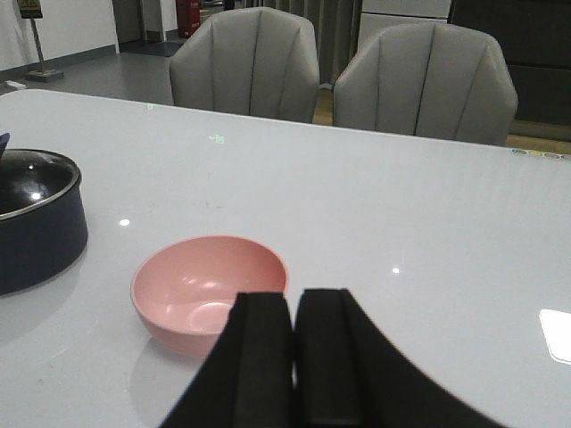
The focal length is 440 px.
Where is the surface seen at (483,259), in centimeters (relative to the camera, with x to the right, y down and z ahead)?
(24.1, 6.6, 53.1)

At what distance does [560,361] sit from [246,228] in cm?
35.9

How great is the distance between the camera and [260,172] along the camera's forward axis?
718 millimetres

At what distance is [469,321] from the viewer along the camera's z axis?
1.432 feet

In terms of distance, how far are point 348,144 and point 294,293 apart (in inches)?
17.94

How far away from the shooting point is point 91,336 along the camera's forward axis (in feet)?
1.309

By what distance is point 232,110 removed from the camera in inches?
57.32

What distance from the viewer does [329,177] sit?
0.712m

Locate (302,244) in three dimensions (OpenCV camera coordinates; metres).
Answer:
(0.024, 0.050, 0.541)

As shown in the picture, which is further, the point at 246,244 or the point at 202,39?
the point at 202,39

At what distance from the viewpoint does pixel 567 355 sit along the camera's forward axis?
403 millimetres

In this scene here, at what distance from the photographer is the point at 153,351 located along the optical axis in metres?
0.386

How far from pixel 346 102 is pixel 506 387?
0.960 meters

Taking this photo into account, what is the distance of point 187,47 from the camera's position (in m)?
1.359

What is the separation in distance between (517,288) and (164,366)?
377 mm

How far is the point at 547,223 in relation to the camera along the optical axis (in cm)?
61.3

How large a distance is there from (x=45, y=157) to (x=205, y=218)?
205mm

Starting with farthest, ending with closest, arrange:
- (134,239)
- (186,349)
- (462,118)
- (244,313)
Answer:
(462,118), (134,239), (186,349), (244,313)

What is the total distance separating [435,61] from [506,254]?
2.764 ft

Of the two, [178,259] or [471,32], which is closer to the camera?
[178,259]

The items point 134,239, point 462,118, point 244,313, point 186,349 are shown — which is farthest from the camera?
point 462,118

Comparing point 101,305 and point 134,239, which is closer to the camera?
point 101,305

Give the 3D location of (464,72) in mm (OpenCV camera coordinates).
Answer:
(489, -353, 1190)
